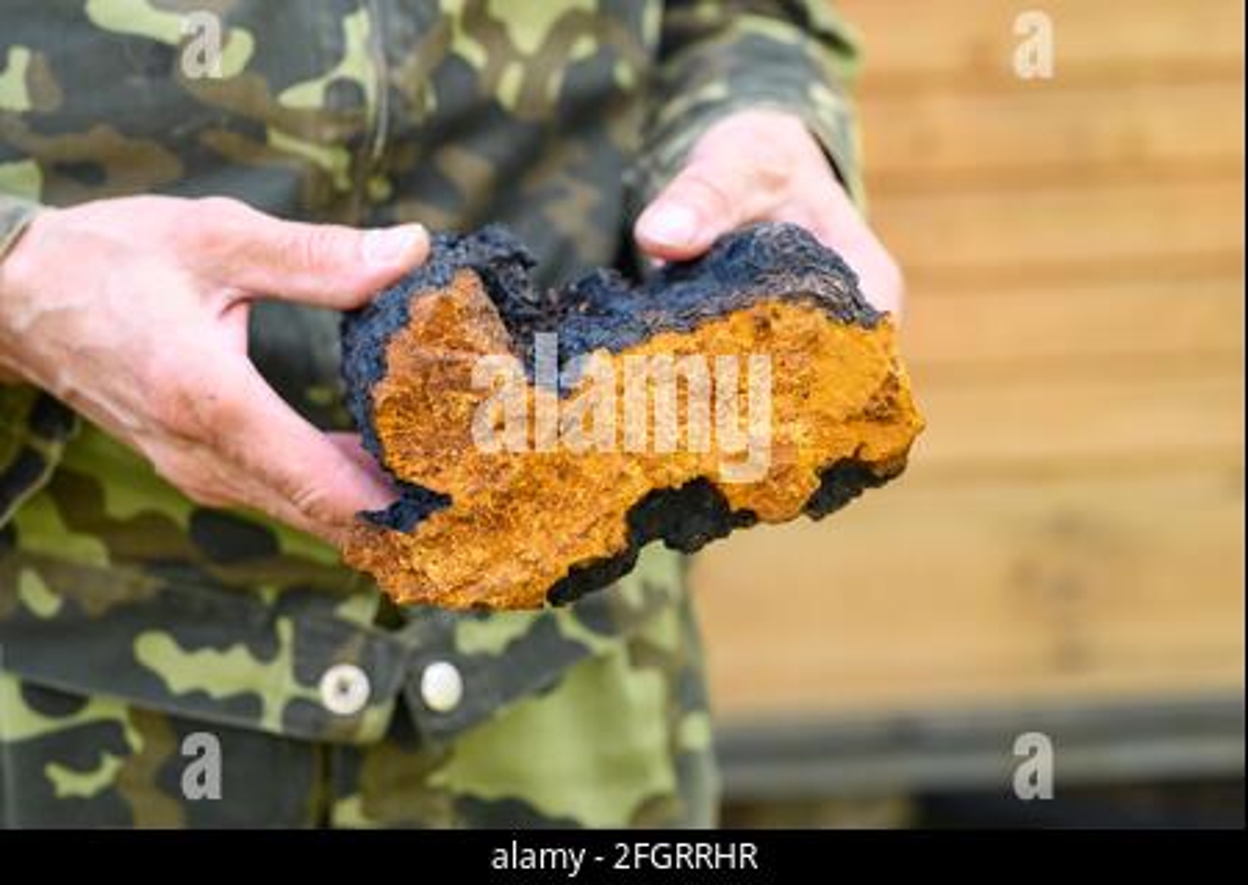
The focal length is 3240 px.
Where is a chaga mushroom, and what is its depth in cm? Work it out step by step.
Pixel: (614, 414)
Edge pixels: (375, 453), (897, 359)
Span in pixels = √((897 - 375)² + (453 - 359)²) = 530 px
True span ≈ 16.5 cm
Distance = focal length · true span / span in pixels = 3240 · 16.5 / 530 = 100.9 cm
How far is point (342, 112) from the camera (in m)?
1.14
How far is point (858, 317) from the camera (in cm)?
101.5
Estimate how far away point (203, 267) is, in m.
1.06
